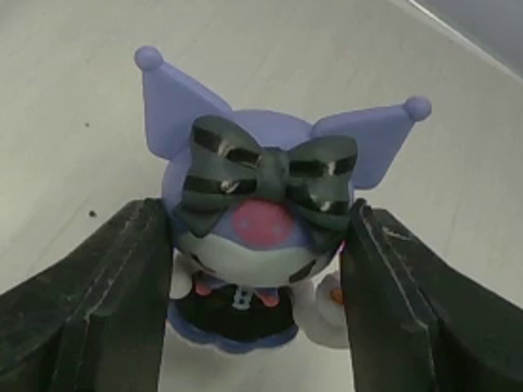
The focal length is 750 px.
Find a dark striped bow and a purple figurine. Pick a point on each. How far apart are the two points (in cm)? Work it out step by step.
Dark striped bow: pixel (305, 177), depth ≈ 12.6 cm
Purple figurine: pixel (261, 185), depth ≈ 12.5 cm
Difference across the image ≈ 0.7 cm
Depth difference = 12.6 - 12.5 = 0.1 cm
Distance = sqrt(difference across the image^2 + depth difference^2) = sqrt(0.7^2 + 0.1^2) = 0.7 cm
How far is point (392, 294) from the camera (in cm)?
9.4
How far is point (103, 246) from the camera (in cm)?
11.3
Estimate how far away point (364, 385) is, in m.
0.112
